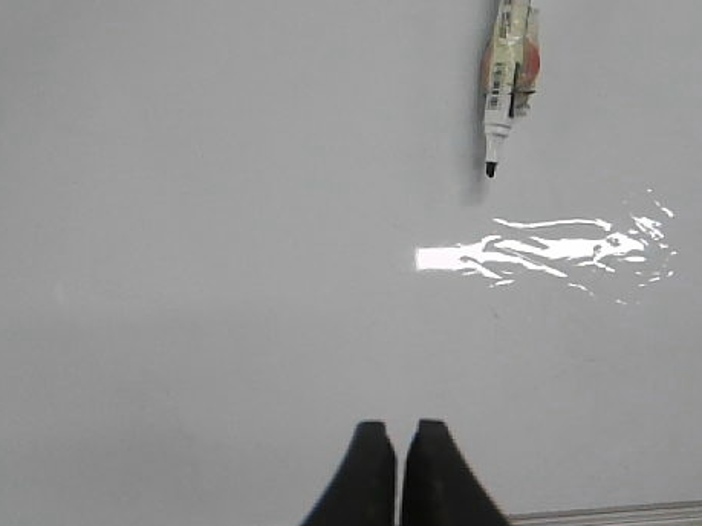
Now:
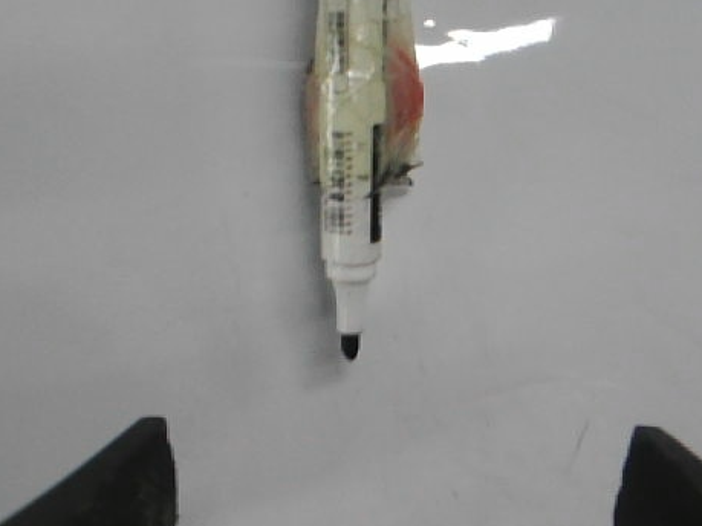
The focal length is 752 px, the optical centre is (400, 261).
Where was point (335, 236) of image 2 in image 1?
[491, 110]
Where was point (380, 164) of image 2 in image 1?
[517, 81]
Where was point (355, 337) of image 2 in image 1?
[494, 163]
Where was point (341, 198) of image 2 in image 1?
[497, 92]
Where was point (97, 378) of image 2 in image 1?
[361, 180]
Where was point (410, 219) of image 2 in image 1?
[526, 126]
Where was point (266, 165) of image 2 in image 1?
[459, 89]
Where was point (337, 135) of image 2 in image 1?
[498, 64]
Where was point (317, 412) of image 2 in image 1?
[465, 220]
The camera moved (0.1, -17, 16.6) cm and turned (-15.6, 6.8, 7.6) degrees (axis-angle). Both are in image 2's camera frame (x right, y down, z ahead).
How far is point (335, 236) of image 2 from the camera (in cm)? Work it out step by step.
Same point in image 1: (491, 110)
Lens distortion: small
Without the rotation = (491, 110) rotated by (15.6, -6.8, -7.6) degrees = (368, -125)
Shift in y = -125 − 236 = -361 px
Pixels from centre = -125 − 261 = -386 px
Depth = (focal length × move down − pixels from centre × move ahead) ÷ shift = (752 × (-17) − (-386) × 16.6) ÷ (-361) = (-12784 − (-6407.6)) ÷ (-361) = -6376.4 ÷ (-361) = 17.7 cm
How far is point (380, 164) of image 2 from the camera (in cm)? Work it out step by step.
Same point in image 1: (517, 81)
Lens distortion: small
Without the rotation = (517, 81) rotated by (15.6, -6.8, -7.6) degrees = (393, -163)
Shift in y = -163 − 164 = -327 px
Pixels from centre = -163 − 261 = -424 px
Depth = (focal length × move down − pixels from centre × move ahead) ÷ shift = (752 × (-17) − (-424) × 16.6) ÷ (-327) = (-12784 − (-7038.4)) ÷ (-327) = -5745.6 ÷ (-327) = 17.6 cm
